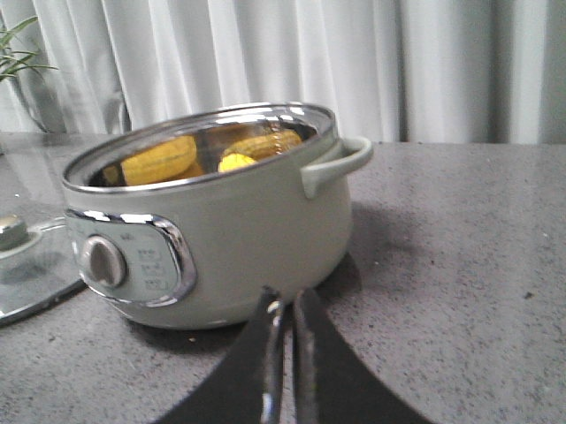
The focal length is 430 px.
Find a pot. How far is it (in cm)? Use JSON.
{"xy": [222, 213], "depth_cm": 29.1}
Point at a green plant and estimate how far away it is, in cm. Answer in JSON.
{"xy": [18, 53], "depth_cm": 120.3}
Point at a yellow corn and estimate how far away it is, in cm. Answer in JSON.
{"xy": [160, 159], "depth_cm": 46.1}
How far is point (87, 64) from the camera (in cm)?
99.7
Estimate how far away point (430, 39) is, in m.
0.62
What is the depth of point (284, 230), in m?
0.31
